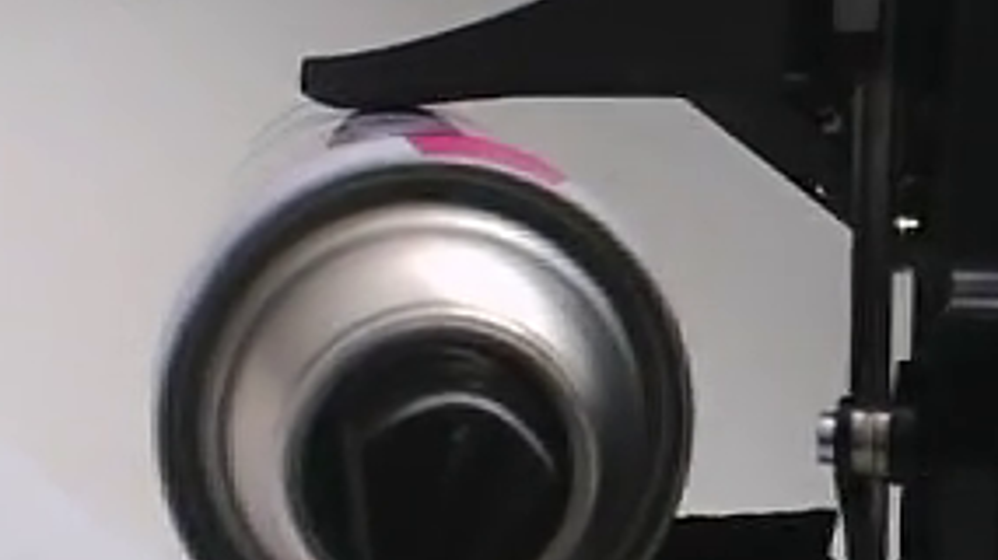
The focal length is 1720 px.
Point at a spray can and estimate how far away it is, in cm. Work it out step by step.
Position in the image: (425, 390)
Edges: (163, 361), (687, 397)
Size in pixels = √((687 − 163)² + (397 − 361)²) = 525 px
True size ≈ 6.0 cm
Depth = focal length × true size / size in pixels = 1720 × 6.0 / 525 = 19.7 cm
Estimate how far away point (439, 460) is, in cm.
17.9
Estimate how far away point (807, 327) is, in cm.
70.8
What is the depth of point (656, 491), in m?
0.197
